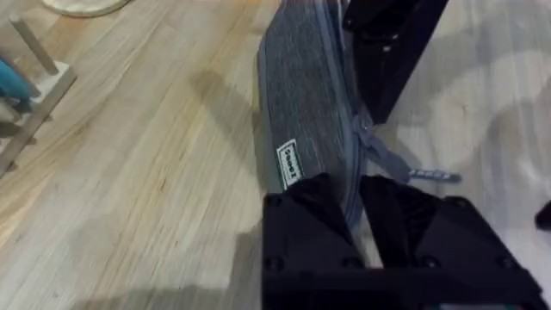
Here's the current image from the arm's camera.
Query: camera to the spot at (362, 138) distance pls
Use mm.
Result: ~203 mm
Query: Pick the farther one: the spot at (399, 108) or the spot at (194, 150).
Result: the spot at (399, 108)
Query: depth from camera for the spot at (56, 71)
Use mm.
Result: ~271 mm
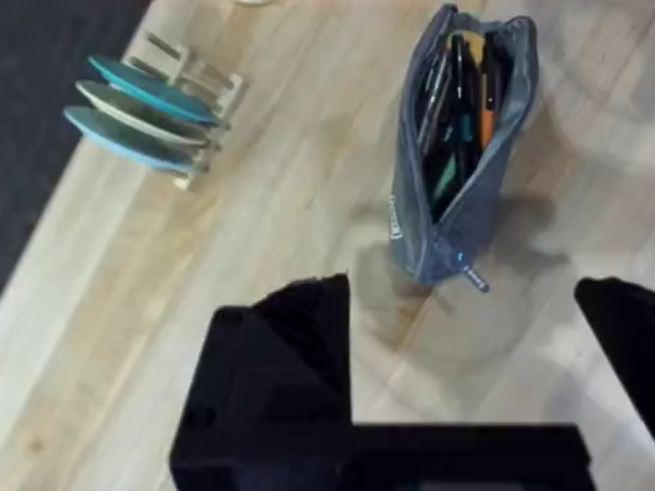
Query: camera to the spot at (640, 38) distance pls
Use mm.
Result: ~427 mm
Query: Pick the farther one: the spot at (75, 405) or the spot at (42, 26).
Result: the spot at (42, 26)
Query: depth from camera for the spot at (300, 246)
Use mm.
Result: ~496 mm
